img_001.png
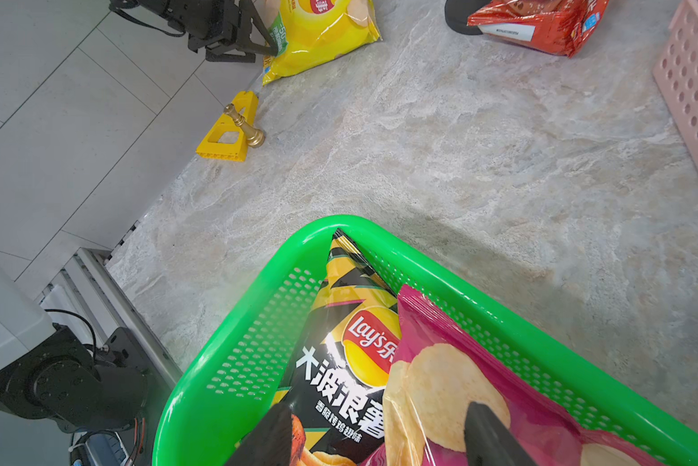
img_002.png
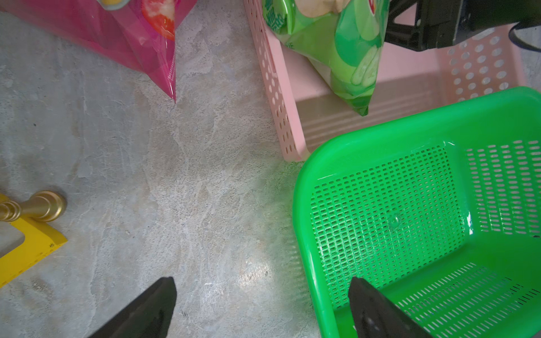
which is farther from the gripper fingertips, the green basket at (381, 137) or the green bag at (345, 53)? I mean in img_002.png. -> The green bag.
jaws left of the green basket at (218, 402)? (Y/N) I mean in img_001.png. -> N.
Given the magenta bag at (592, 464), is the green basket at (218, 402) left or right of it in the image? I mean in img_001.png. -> Left.
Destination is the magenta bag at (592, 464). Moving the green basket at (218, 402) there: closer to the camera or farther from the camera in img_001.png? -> Closer.
